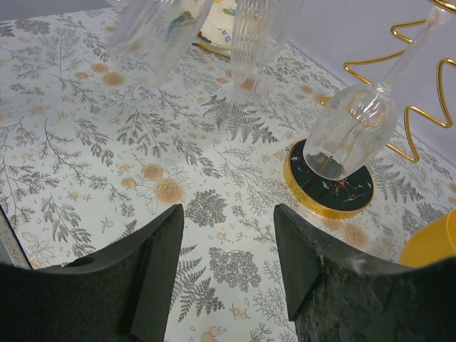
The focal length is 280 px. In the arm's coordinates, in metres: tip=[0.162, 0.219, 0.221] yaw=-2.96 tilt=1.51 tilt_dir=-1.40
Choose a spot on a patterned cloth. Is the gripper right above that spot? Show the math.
Patterned cloth: at (102, 149)
Where the gripper would land: (193, 301)
Offset right in the picture ≈ -0.153 m
Offset up in the picture ≈ 0.203 m
Picture right, in the arm's axes = (cos(yaw), sin(yaw)) = (cos(-2.96), sin(-2.96)) = (-0.984, -0.181)
Picture up, in the arm's axes = (-sin(yaw), cos(yaw)) = (0.181, -0.984)
Move = offset right * picture right + offset up * picture up = -0.153 * (-0.984, -0.181) + 0.203 * (0.181, -0.984) = (0.187, -0.172) m
Target = tip + move = (0.162, 0.219) + (0.187, -0.172) = (0.349, 0.047) m
Distance to move = sqrt(0.187^2 + (-0.172)^2) = 0.254 m
Lined up (within 0.02 m)? 0.254 >= 0.02, so no
